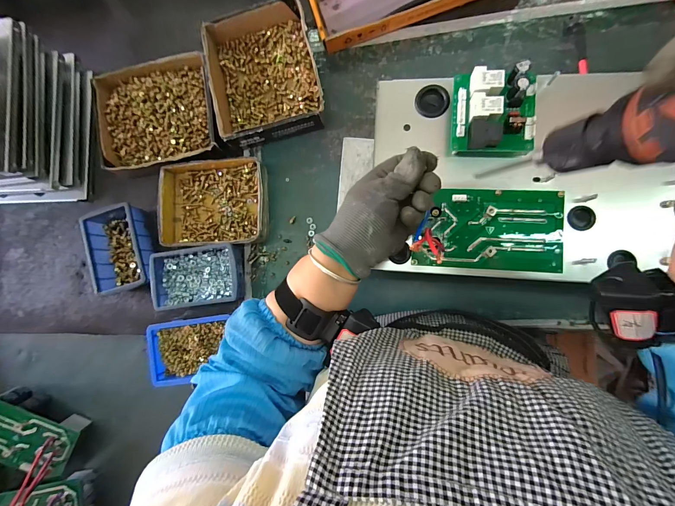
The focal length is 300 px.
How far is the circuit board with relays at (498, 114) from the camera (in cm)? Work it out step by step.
Endpoints: (484, 65), (484, 156)
Real size ≈ 10.3 cm
Size in the image = 156 - 65 = 91 px
Distance = focal length · real size / size in the image = 300 · 10.3 / 91 = 34.0 cm
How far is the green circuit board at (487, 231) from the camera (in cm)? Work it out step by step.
Endpoints: (427, 226), (563, 230)
Real size ≈ 16.3 cm
Size in the image = √((563 - 427)² + (230 - 226)²) = 136 px
Distance = focal length · real size / size in the image = 300 · 16.3 / 136 = 36.0 cm
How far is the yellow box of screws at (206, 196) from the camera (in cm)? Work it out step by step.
Endpoints: (157, 203), (268, 203)
Real size ≈ 19.0 cm
Size in the image = 268 - 157 = 111 px
Distance = focal length · real size / size in the image = 300 · 19.0 / 111 = 51.4 cm
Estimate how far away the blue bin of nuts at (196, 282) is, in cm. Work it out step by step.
Endpoints: (149, 282), (243, 270)
Real size ≈ 15.7 cm
Size in the image = √((243 - 149)² + (282 - 270)²) = 95 px
Distance = focal length · real size / size in the image = 300 · 15.7 / 95 = 49.6 cm
